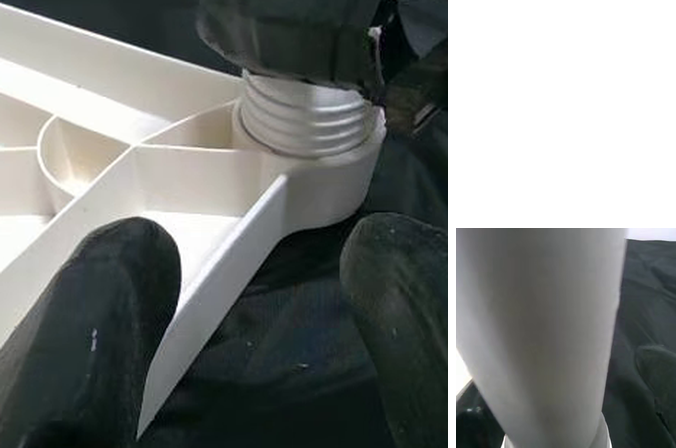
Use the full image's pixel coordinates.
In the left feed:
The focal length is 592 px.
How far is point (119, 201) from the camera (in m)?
0.206
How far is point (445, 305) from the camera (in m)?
0.068
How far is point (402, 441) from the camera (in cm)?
7.9
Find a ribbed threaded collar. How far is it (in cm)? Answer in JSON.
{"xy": [309, 122], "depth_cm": 18.8}
